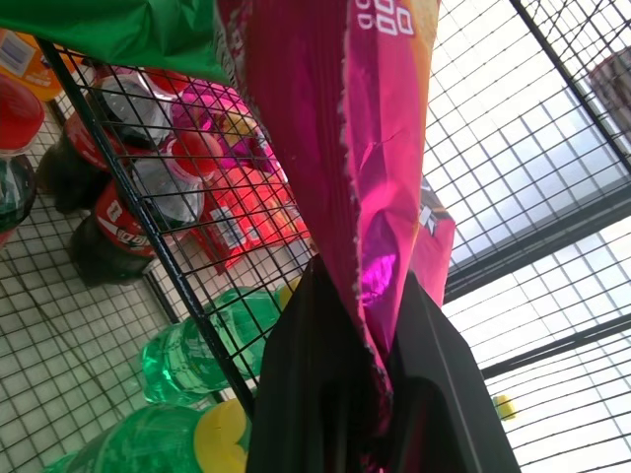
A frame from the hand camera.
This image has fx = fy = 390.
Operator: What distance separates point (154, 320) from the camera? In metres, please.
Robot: 0.369
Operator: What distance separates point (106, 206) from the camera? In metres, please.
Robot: 0.280
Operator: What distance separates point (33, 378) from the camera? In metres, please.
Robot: 0.262
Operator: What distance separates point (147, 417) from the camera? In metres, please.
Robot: 0.184
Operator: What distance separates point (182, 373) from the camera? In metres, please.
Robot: 0.283
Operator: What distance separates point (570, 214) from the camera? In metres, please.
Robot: 0.729
